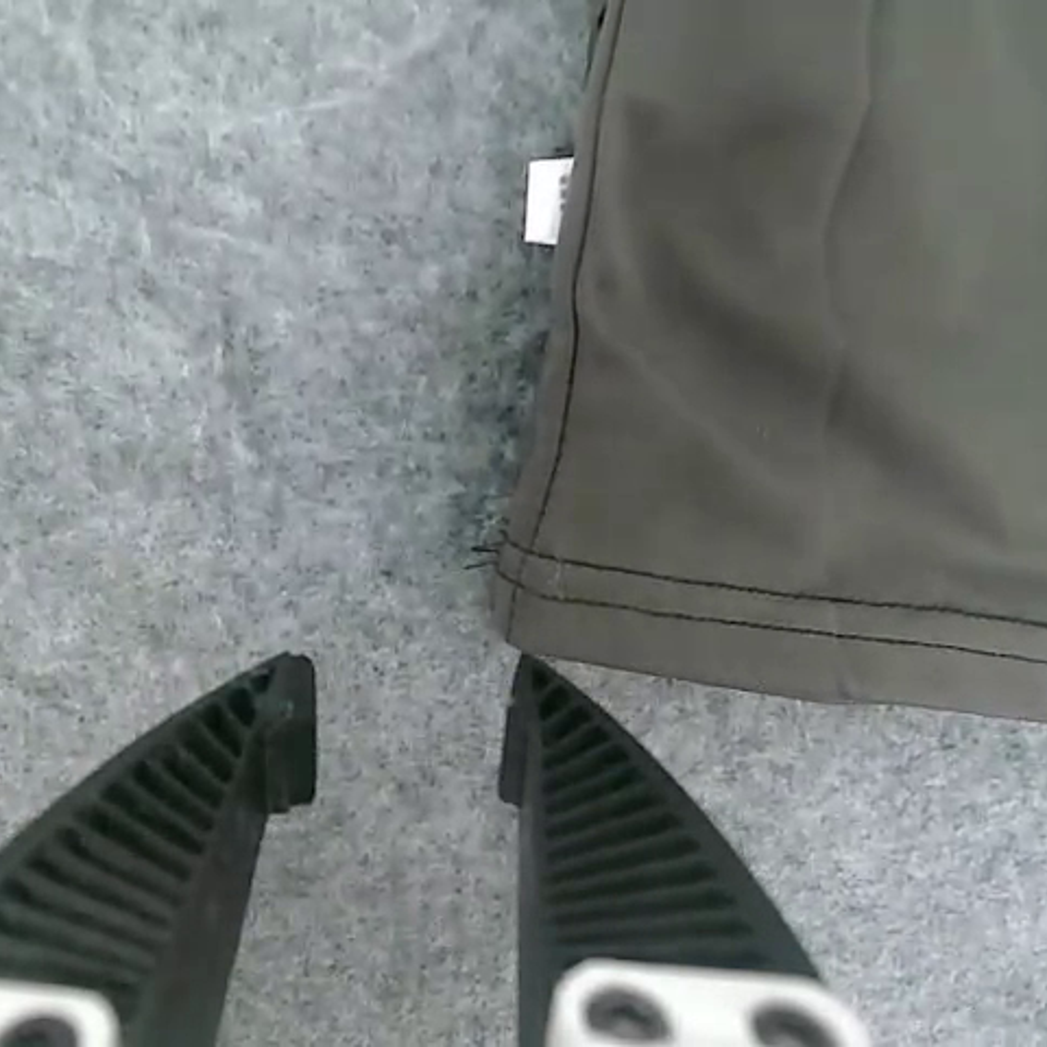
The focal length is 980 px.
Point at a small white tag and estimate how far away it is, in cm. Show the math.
Location: (546, 197)
Opposite edges: (544, 242), (551, 160)
Size in the image = √((551 − 544)² + (242 − 160)²) = 82 px
Physical size ≈ 1.5 cm
Depth = focal length × physical size / size in the image = 980 × 1.5 / 82 = 17.9 cm
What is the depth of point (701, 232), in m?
0.17
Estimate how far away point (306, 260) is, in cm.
18.3
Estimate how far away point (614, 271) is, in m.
0.16
